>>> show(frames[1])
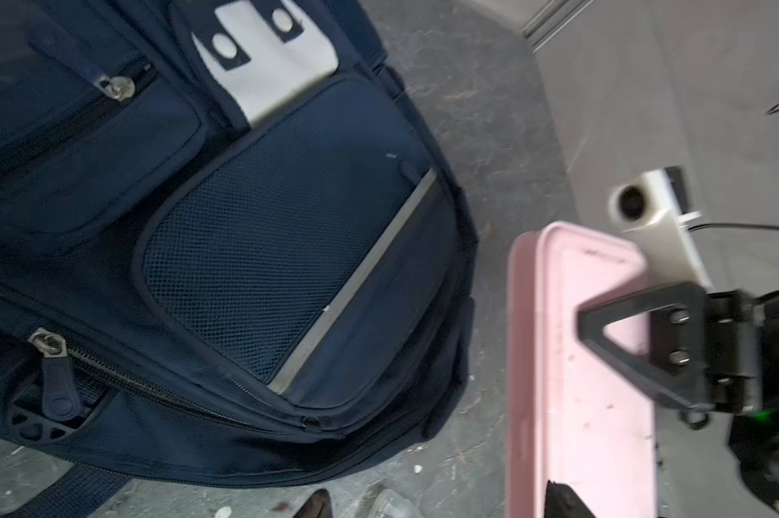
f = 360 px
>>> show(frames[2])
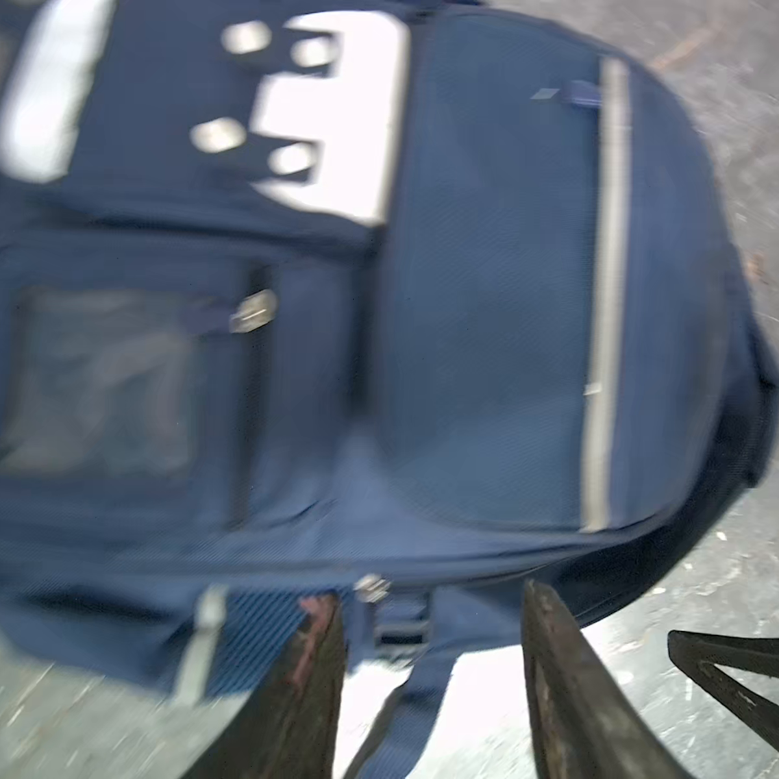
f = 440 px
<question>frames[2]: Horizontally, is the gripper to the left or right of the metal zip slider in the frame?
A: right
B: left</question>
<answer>A</answer>
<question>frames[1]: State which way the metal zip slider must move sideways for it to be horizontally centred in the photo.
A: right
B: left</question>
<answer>A</answer>
